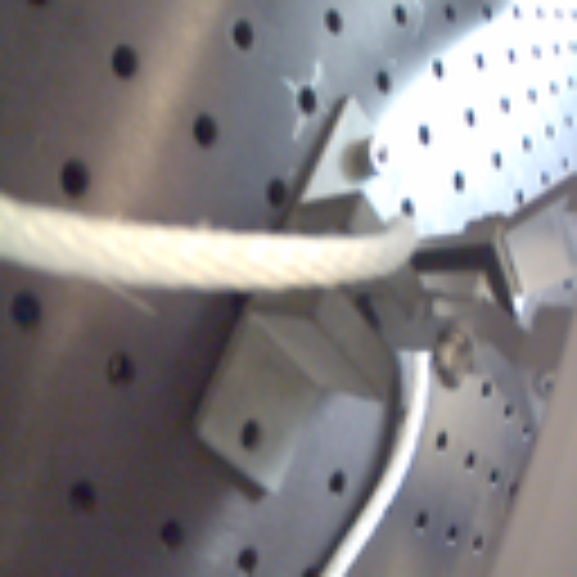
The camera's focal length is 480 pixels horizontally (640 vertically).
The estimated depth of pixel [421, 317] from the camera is 12 cm.
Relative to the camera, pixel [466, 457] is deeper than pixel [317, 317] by 9 cm.
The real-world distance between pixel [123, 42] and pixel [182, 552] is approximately 10 cm.
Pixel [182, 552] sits 11 cm from the camera.
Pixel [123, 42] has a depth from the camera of 10 cm.
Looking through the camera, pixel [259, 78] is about 12 cm away.
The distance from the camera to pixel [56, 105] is 9 cm.
